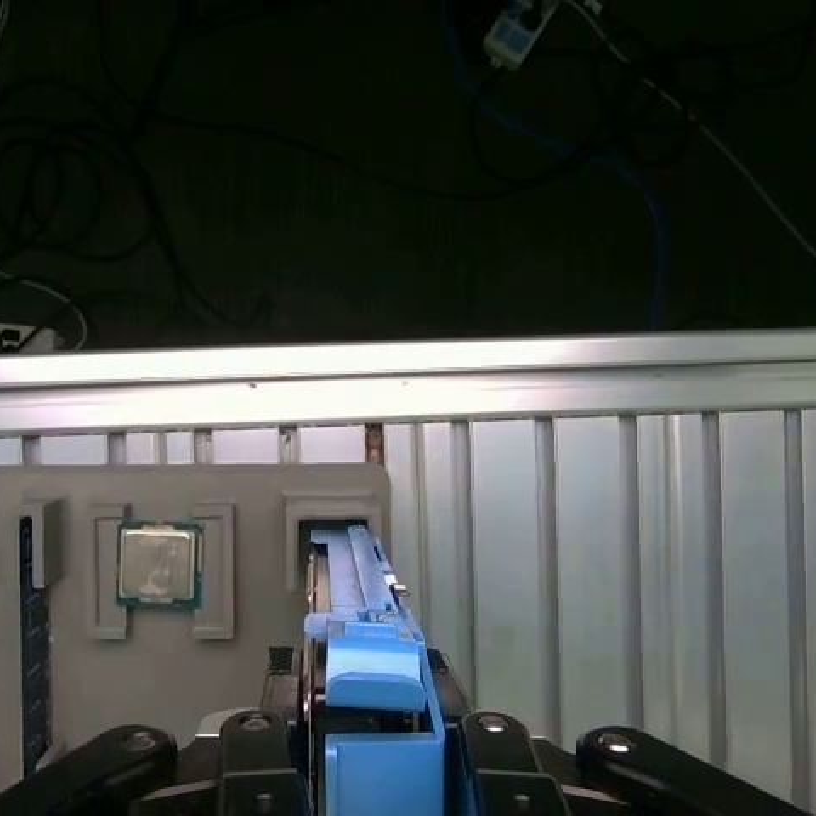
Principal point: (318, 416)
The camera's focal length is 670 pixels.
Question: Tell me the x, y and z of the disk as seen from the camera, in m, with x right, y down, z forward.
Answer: (0.010, 0.047, 0.195)

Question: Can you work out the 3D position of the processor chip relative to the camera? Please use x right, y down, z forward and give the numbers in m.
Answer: (-0.069, 0.065, 0.293)

